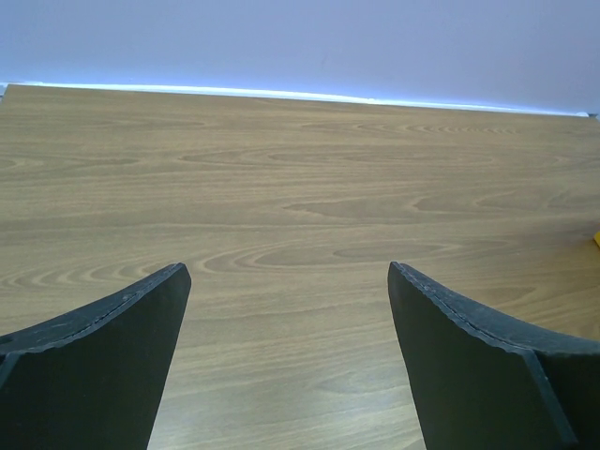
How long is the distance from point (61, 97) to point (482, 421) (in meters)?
0.618

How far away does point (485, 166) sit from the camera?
24.04 inches

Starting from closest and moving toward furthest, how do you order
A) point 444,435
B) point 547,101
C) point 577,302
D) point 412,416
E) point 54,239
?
point 444,435 → point 412,416 → point 54,239 → point 577,302 → point 547,101

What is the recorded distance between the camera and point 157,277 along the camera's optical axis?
0.126m

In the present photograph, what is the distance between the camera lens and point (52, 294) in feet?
1.151

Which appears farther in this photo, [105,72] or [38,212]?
[105,72]

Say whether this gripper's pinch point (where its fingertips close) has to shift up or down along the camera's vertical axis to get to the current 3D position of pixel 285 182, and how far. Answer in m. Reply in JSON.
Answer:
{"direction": "up", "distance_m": 0.081}

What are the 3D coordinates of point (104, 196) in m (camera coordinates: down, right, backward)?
(-0.040, -0.233, -0.428)

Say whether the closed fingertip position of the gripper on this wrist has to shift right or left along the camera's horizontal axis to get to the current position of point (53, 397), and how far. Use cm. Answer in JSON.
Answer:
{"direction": "left", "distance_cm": 4.2}

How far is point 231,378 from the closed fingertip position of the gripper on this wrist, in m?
0.233

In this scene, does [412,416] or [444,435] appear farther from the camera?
[412,416]

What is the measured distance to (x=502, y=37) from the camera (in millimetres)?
620

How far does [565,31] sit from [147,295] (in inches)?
32.10

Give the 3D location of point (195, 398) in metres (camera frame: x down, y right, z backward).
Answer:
(0.150, -0.095, -0.323)

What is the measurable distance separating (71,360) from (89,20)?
56.1 centimetres

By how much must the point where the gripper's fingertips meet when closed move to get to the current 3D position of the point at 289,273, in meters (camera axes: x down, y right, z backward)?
(0.032, -0.009, -0.267)

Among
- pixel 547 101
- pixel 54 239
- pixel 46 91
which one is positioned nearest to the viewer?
pixel 54 239

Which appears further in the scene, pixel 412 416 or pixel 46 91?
pixel 46 91

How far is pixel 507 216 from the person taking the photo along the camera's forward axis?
0.550 meters

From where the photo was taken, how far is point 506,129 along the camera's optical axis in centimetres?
69.4

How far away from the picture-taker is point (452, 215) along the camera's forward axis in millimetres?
525

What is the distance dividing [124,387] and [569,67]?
2.940 ft

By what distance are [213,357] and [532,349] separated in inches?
12.83

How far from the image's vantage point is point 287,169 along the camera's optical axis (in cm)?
51.4

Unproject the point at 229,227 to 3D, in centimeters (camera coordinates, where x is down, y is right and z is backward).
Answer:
(-0.4, -8.7, -43.7)

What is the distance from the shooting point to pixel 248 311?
38.0 centimetres

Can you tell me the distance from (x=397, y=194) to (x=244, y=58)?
1.031 feet
